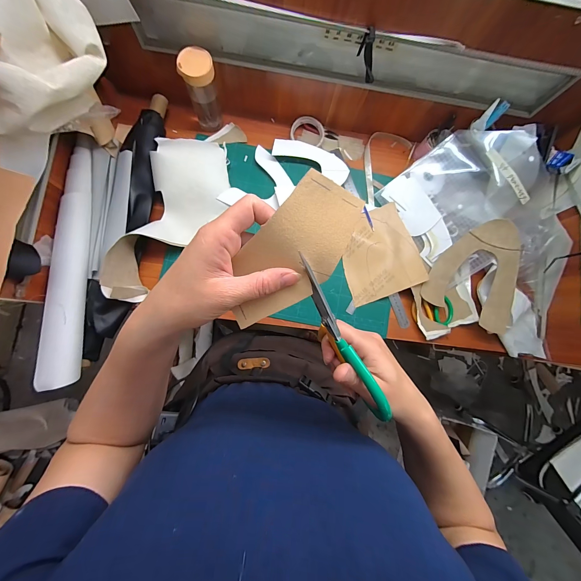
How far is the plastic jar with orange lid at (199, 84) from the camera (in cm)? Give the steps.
Endpoints: (191, 46), (209, 131)
Actual size: about 21.4 cm
Size in pixels = sqrt((209 - 191)^2 + (131 - 46)^2) = 87 px
Focal length: about 270 px
Depth = focal length * actual size / size in pixels = 270 * 21.4 / 87 = 66.4 cm
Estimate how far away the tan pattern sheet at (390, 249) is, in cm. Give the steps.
Endpoints: (369, 211), (400, 292)
Actual size: about 22.7 cm
Size in pixels = sqrt((400 - 369)^2 + (292 - 211)^2) = 87 px
Depth = focal length * actual size / size in pixels = 270 * 22.7 / 87 = 70.4 cm
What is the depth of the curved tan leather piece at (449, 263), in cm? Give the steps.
Endpoints: (494, 219), (494, 334)
Actual size: about 29.4 cm
Size in pixels = 334 - 219 = 115 px
Depth = focal length * actual size / size in pixels = 270 * 29.4 / 115 = 69.0 cm
